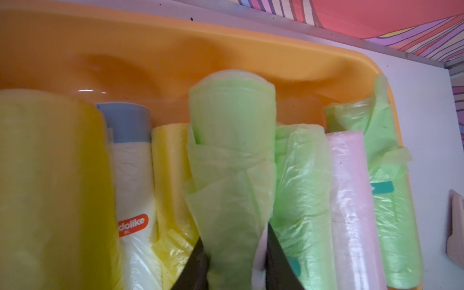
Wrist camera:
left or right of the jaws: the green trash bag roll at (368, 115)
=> right
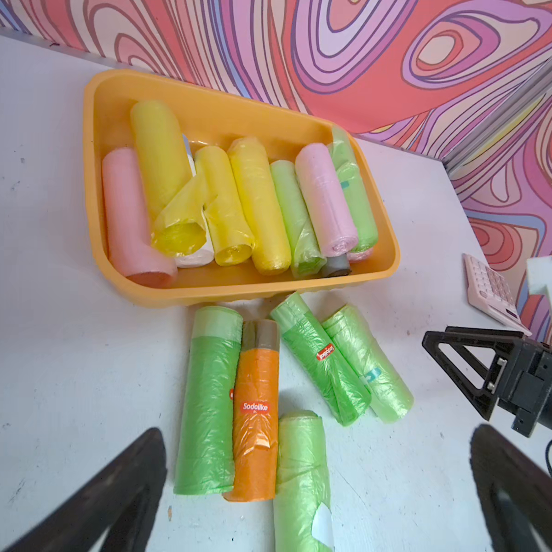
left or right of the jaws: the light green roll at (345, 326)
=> right
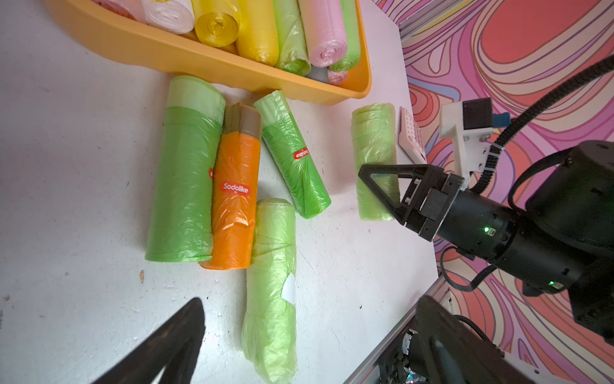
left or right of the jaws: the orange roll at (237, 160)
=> left
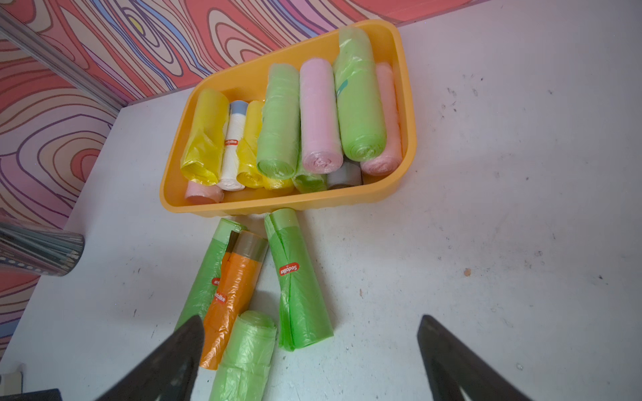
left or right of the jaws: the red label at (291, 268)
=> left
